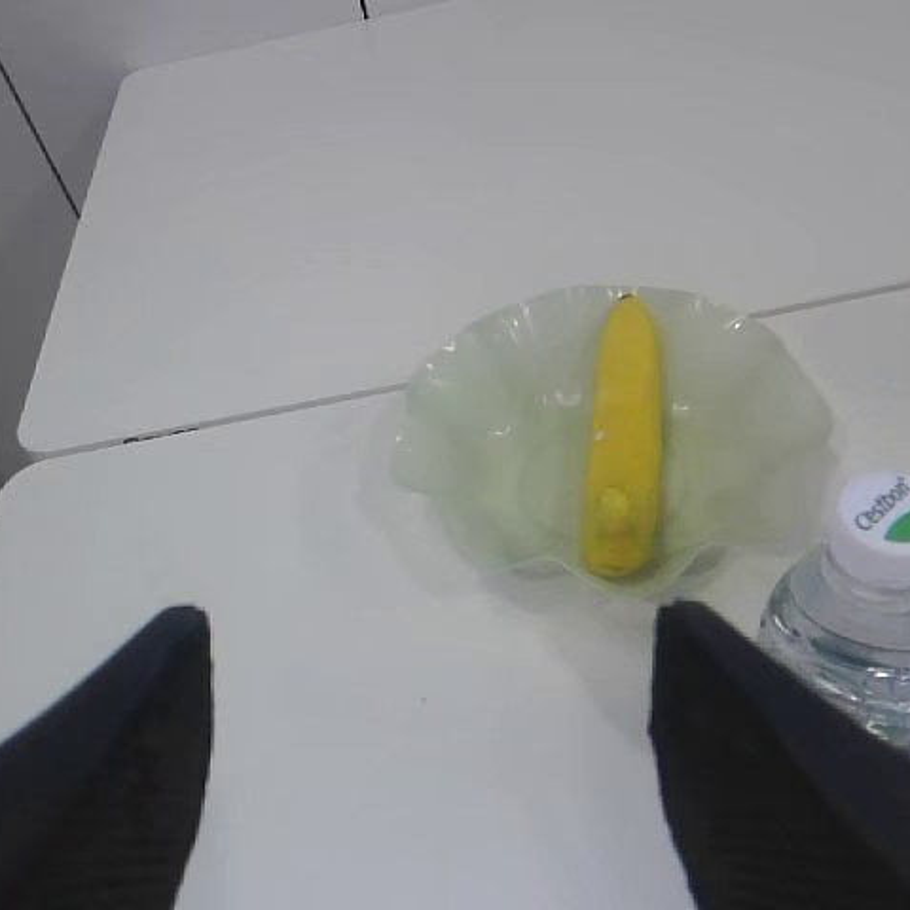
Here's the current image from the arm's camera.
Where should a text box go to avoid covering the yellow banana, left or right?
Left.

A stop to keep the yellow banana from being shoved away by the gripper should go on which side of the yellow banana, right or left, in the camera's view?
Right.

